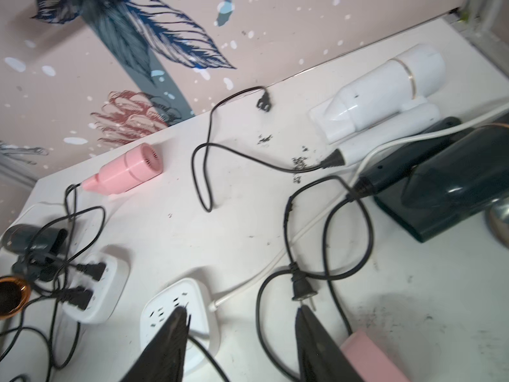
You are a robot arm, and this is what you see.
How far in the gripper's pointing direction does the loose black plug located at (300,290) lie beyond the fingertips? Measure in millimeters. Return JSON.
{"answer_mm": 114}
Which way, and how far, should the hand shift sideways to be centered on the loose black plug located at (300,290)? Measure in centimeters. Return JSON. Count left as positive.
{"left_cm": -6.7}
